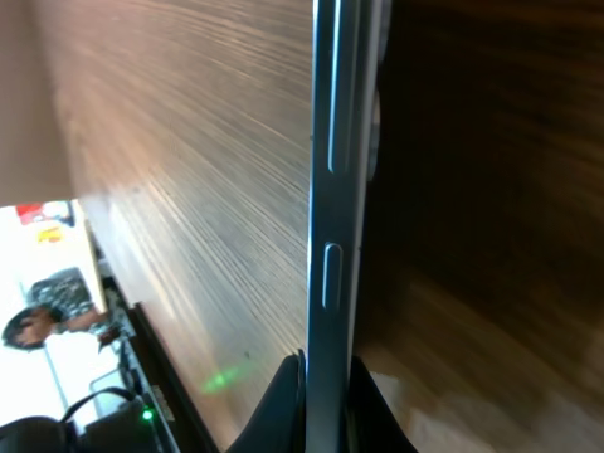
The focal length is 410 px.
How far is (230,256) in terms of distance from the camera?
210 millimetres

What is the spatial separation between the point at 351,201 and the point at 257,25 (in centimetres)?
10.2

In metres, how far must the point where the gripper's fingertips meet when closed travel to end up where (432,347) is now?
0.032

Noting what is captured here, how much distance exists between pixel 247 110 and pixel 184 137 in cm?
7.8

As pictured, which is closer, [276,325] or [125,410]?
[276,325]

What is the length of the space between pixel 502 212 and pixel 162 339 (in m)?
0.407

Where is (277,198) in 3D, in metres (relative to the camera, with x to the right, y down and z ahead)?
(-0.009, -0.011, 0.157)

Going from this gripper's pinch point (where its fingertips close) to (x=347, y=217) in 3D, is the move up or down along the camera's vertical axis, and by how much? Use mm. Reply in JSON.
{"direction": "up", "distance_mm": 36}

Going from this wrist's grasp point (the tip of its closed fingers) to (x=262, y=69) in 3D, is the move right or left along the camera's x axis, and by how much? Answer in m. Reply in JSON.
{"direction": "left", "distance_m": 0.019}

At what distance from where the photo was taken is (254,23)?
0.455ft

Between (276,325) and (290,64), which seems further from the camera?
(276,325)

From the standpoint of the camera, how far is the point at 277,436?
60 millimetres

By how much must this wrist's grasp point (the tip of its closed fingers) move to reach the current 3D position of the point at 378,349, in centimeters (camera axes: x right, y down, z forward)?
(1.9, 0.4, 3.3)

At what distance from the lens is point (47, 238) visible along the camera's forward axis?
7.486ft

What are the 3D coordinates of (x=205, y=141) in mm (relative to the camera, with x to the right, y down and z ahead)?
(-46, -41, 201)

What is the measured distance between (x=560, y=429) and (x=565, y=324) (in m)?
0.025

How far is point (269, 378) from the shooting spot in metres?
0.210

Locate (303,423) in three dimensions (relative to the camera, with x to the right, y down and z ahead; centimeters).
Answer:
(0.0, 3.7, 7.7)

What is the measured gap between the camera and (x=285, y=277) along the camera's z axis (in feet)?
0.549

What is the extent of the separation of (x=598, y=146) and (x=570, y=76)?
0.013 metres

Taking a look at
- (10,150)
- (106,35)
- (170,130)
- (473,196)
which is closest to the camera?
(473,196)

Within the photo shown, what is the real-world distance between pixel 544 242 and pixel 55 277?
2.702 meters

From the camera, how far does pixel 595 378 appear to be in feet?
0.241

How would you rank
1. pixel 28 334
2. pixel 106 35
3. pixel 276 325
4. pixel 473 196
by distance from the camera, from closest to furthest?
pixel 473 196 → pixel 276 325 → pixel 106 35 → pixel 28 334

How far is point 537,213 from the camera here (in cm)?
7.5

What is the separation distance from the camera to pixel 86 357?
296.2cm
